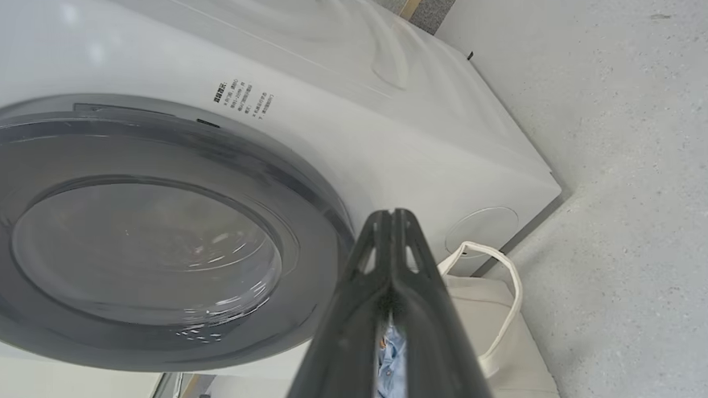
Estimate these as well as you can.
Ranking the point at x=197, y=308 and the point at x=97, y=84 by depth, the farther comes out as the point at x=197, y=308.
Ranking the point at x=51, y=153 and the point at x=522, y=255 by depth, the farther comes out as the point at x=522, y=255.
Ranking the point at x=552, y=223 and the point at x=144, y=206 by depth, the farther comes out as the point at x=552, y=223.
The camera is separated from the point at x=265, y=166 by 38 centimeters.
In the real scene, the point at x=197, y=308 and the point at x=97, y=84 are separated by 39 centimeters, point to point.
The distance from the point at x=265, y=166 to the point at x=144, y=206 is 19 centimeters.
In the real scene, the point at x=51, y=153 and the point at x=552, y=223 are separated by 60 centimeters, point to point.
